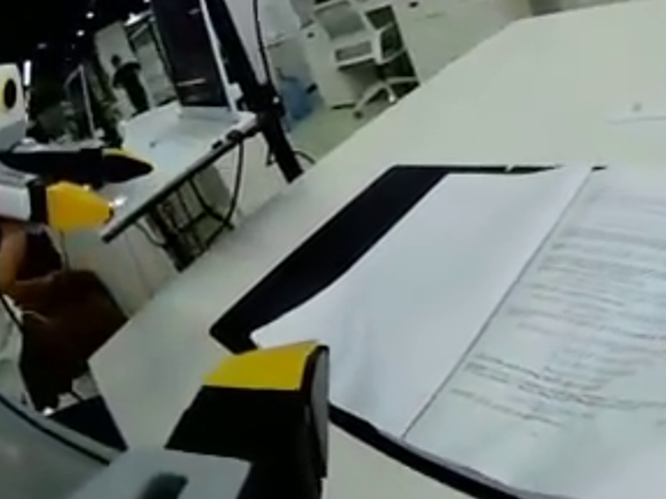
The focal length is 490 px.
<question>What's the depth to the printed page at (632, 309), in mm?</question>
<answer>259mm</answer>
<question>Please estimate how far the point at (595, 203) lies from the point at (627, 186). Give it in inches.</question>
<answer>1.3in</answer>
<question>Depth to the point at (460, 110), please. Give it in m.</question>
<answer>0.705m</answer>
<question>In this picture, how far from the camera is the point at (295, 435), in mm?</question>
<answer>86mm</answer>
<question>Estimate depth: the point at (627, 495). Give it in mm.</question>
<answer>170mm</answer>
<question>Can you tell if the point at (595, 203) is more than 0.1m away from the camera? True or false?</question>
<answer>true</answer>
